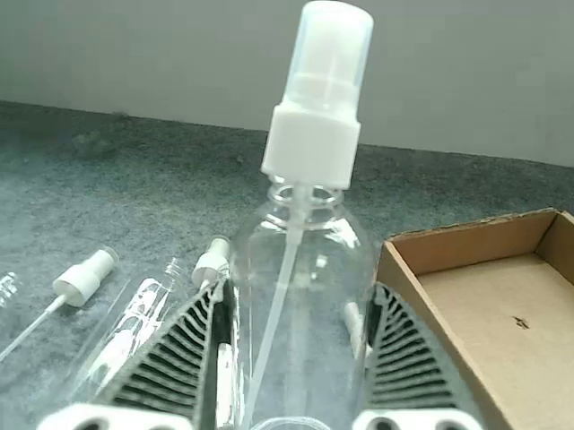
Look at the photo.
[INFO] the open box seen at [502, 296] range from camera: 294 millimetres
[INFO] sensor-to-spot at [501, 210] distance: 378 millimetres
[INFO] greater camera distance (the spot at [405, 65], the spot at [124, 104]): the spot at [124, 104]
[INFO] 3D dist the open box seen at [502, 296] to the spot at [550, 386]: 69 millimetres
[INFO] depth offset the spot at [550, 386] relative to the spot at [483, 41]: -152 millimetres
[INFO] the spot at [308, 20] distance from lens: 90 millimetres
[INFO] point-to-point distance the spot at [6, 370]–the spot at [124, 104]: 332 millimetres
